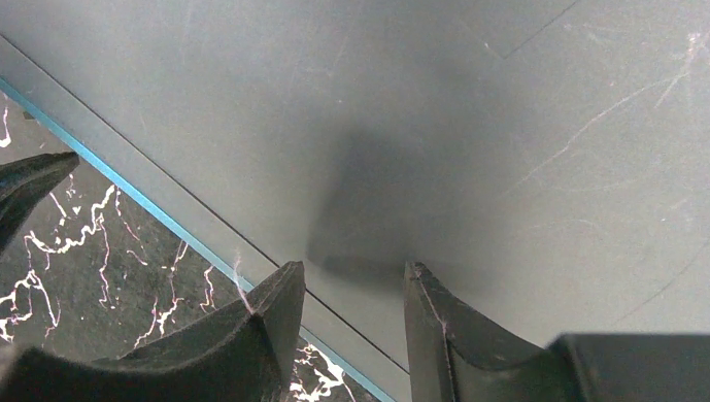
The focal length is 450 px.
viewer distance to the spot at pixel x=526, y=28	11.5 cm
distance camera to the spot at pixel x=485, y=241	14.0 cm
viewer distance to the spot at pixel x=245, y=0	13.3 cm
the spot at pixel x=424, y=133 camera distance	13.3 cm
the spot at pixel x=369, y=28 distance from lens	12.6 cm
the spot at pixel x=201, y=363 distance from lens	6.5 cm
